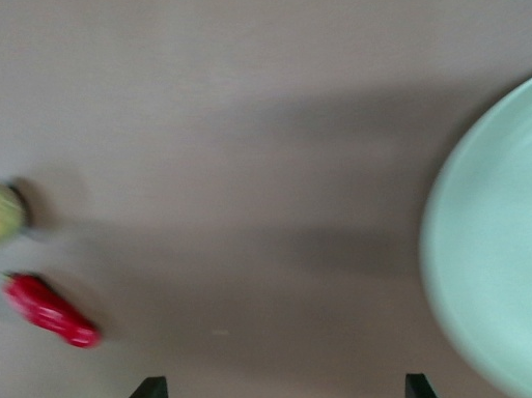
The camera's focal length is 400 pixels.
Query: Estimate how far from the lens the red chili pepper is. [millimetres]
Result: 473 mm.
Query: How long is the red chili pepper please (millimetres)?
Result: 133 mm.
